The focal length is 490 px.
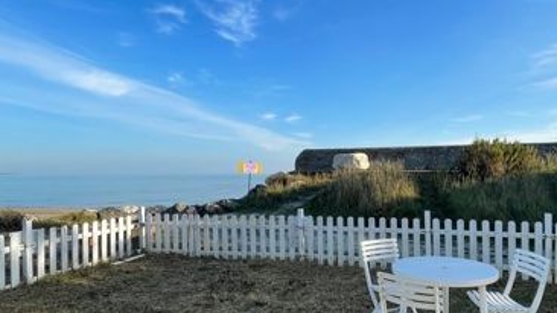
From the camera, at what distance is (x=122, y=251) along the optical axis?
883 centimetres

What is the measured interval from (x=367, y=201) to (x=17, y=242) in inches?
289

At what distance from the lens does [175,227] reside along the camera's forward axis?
9085mm

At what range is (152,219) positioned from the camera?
30.5ft

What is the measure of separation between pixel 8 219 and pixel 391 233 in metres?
9.77

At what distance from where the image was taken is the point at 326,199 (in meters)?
12.7

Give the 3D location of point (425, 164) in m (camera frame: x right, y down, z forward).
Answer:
(6.23, 0.38, 20.30)

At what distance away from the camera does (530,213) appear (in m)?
9.49

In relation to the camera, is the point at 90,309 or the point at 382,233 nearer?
the point at 90,309

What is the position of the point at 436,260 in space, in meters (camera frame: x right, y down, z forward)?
(1.44, 0.96, 4.35)

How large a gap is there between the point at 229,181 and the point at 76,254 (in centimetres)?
4672

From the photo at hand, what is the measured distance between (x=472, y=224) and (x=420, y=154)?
47.4 ft

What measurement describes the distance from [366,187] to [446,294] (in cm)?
825

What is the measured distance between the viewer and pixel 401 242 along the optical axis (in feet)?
25.1

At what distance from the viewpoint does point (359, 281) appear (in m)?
6.72

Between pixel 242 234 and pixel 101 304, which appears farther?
pixel 242 234

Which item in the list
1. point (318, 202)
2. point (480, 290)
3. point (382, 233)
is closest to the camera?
point (480, 290)

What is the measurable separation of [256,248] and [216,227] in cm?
82

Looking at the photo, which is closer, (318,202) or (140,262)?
(140,262)

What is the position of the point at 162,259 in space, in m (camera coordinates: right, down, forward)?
(-2.01, 1.81, 8.68)

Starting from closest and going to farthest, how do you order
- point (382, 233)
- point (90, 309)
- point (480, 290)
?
point (480, 290), point (90, 309), point (382, 233)

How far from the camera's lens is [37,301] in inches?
237

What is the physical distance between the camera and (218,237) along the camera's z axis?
8837 mm
